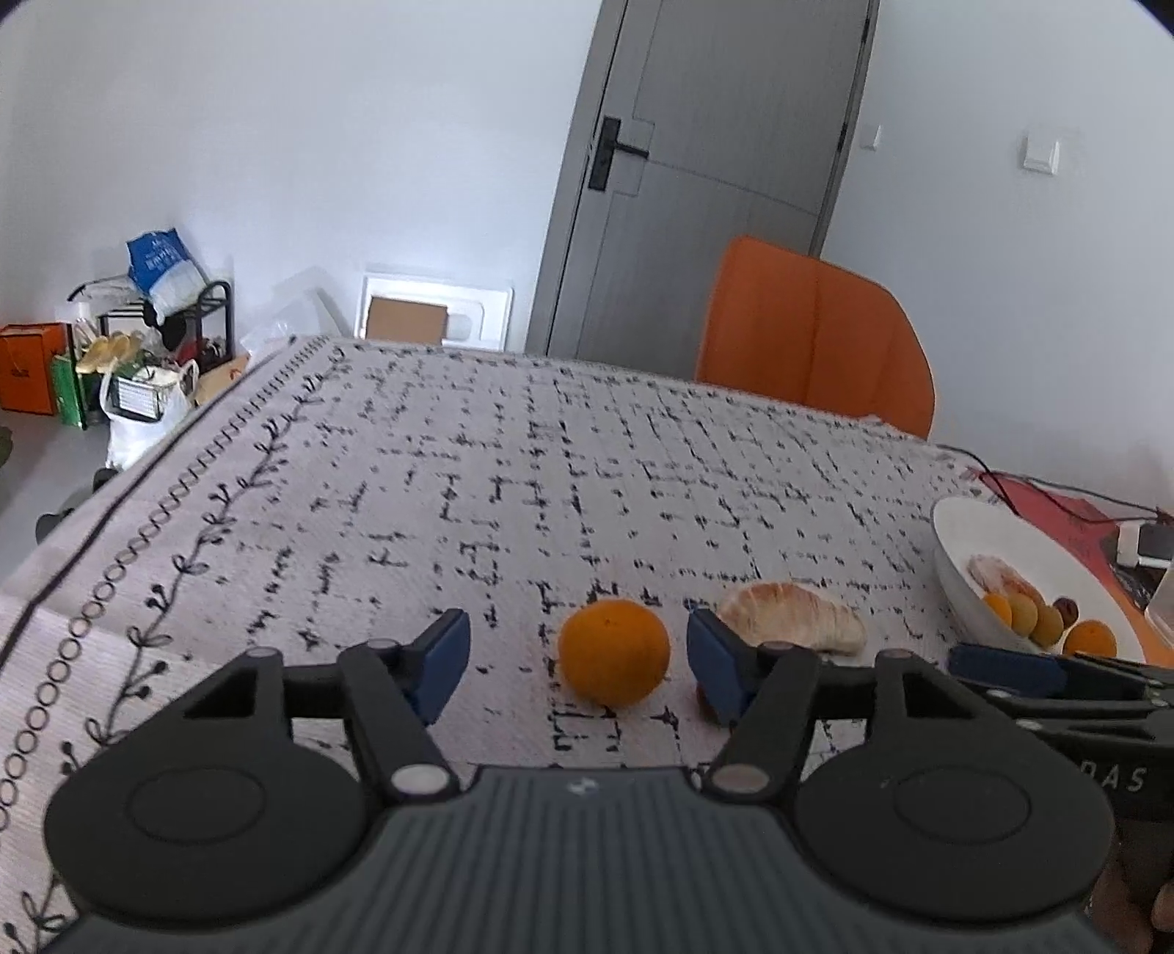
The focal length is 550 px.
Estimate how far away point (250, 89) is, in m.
1.069
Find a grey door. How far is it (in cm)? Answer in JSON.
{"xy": [727, 162], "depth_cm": 139.9}
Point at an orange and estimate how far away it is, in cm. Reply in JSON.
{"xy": [613, 652], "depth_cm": 17.1}
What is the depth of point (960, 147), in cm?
90.8
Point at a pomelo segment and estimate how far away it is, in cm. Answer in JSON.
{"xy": [793, 626], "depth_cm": 21.7}
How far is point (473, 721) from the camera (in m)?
0.165
